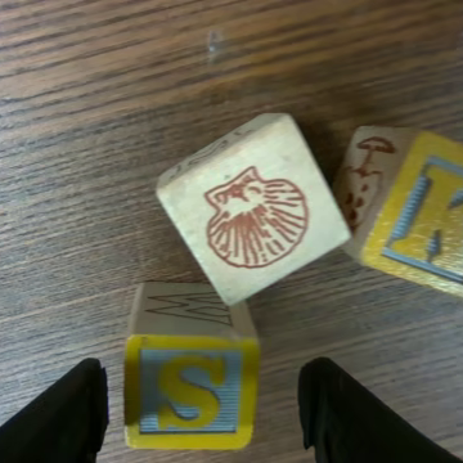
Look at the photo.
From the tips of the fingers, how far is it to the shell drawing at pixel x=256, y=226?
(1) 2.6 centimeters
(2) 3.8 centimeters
2
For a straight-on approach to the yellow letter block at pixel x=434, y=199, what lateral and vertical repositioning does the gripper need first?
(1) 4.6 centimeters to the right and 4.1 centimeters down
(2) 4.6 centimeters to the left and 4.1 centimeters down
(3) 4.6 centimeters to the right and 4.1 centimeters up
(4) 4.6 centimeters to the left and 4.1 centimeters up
3
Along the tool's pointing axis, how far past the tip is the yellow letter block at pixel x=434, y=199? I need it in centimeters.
0.9 centimeters
